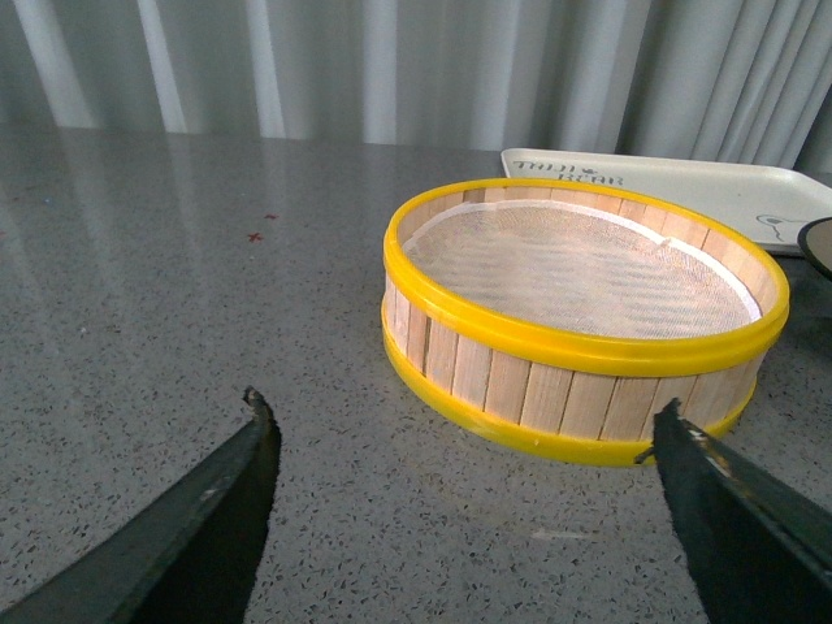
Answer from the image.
> The yellow-rimmed steamer basket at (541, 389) sits on which side of the fingers, left or right? Answer in a sentence.
Relative to my fingers, the yellow-rimmed steamer basket is on my right.
> How far is the yellow-rimmed steamer basket from where the picture was taken? Answer in a sentence.
Along the camera's viewing axis, the yellow-rimmed steamer basket is 22.0 cm out.
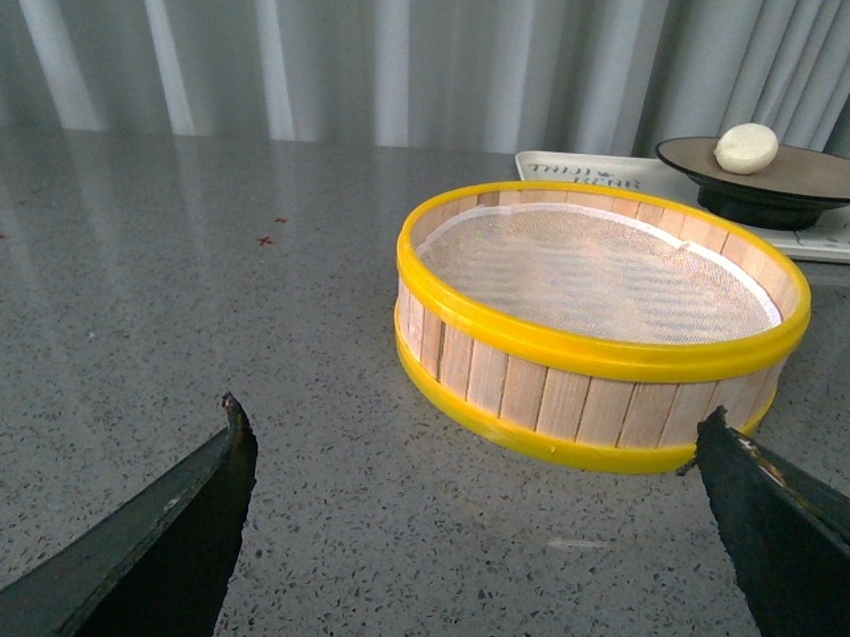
> The yellow-rimmed steamer basket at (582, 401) sits on which side of the fingers, left or right? Answer in a sentence.
Relative to my fingers, the yellow-rimmed steamer basket is on my right.
> How far is the yellow-rimmed steamer basket from where the picture was taken? Answer in a sentence.
Along the camera's viewing axis, the yellow-rimmed steamer basket is 21.9 cm out.
